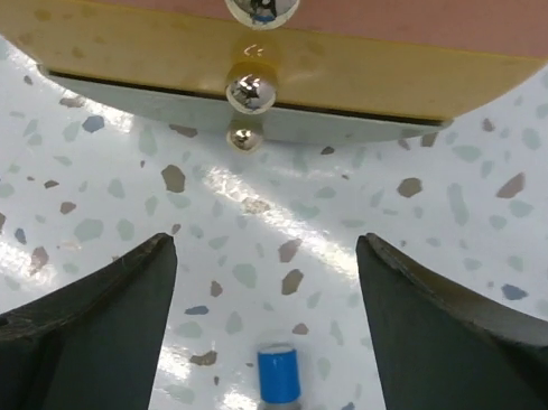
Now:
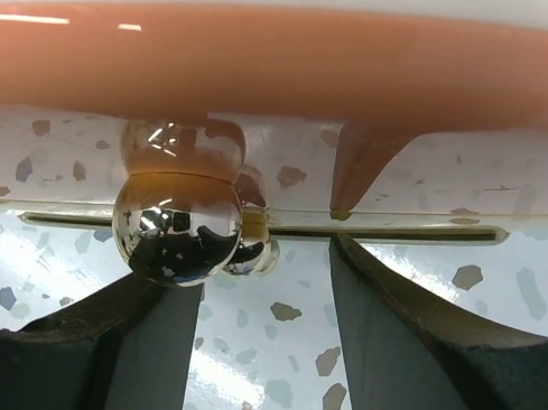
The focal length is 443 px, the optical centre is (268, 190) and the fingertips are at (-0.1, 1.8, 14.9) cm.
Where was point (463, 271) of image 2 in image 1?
[407, 182]
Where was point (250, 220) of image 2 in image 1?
[267, 64]
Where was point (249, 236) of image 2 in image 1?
[265, 81]
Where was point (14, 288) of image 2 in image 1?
out of view
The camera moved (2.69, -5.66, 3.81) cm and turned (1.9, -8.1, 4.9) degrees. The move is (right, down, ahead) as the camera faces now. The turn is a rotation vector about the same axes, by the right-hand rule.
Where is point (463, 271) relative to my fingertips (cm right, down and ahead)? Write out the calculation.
Match in image 1: (407, 182)
Lens distortion: small
Corrected for the turn = (407, 182) rotated by (-1.9, 8.1, -4.9) degrees = (479, 181)
Disparity in y = 181 - 271 = -90 px
Pixels from centre = 181 - 190 = -9 px
Depth = (focal length · move down - pixels from centre · move ahead) / disparity = (443 · (-5.66) - (-9) · 3.81) / (-90) = (-2507.38 - (-34.29)) / (-90) = -2473.09 / (-90) = 27.5 cm
Right of the camera = (x - centre x) · depth / focal length = (463 - 268) · 27.5 / 443 = 12.1 cm
Down from the camera = (y - centre y) · depth / focal length = (271 - 190) · 27.5 / 443 = 5.0 cm
Offset = (right, down, depth) - fingertips = (12.1, 5.0, 27.5) - (-0.1, 1.8, 14.9) = (12.2, 3.2, 12.6) cm
If I closed now, would that point be between the fingertips? no
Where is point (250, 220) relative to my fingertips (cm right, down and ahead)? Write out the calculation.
Match in image 1: (267, 64)
Lens distortion: small
Corrected for the turn = (267, 64) rotated by (-1.9, 8.1, -4.9) degrees = (319, 77)
Disparity in y = 77 - 220 = -143 px
Pixels from centre = 77 - 190 = -113 px
Depth = (focal length · move down - pixels from centre · move ahead) / disparity = (443 · (-5.66) - (-113) · 3.81) / (-143) = (-2507.38 - (-430.53)) / (-143) = -2076.85 / (-143) = 14.5 cm
Right of the camera = (x - centre x) · depth / focal length = (250 - 268) · 14.5 / 443 = -0.6 cm
Down from the camera = (y - centre y) · depth / focal length = (220 - 190) · 14.5 / 443 = 1.0 cm
Offset = (right, down, depth) - fingertips = (-0.6, 1.0, 14.5) - (-0.1, 1.8, 14.9) = (-0.5, -0.8, -0.4) cm
If I closed now, would that point be between the fingertips? yes
